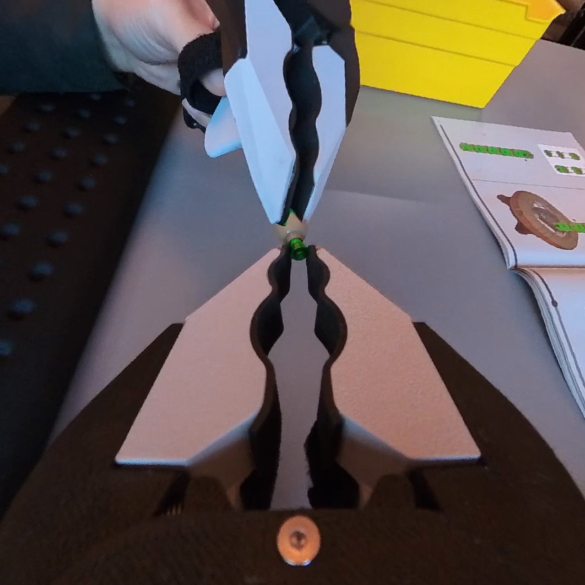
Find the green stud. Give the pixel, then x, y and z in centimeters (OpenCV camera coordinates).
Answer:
(297,249), at (0.2, -1.7, 14.5)

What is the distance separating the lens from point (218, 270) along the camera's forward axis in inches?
9.06

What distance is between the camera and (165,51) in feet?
0.644

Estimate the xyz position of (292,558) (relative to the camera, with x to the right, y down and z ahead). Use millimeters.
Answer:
(0, 38, 54)

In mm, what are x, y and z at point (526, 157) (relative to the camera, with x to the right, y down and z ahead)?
(238, -137, 362)

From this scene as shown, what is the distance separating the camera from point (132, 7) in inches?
7.48

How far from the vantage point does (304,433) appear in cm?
18.7

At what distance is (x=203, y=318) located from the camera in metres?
0.098

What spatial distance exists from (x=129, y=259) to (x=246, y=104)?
12.3cm

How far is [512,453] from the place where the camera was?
0.210 feet

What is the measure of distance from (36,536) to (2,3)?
292 millimetres

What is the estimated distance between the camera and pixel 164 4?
0.178 metres

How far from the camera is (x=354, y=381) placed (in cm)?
7.9
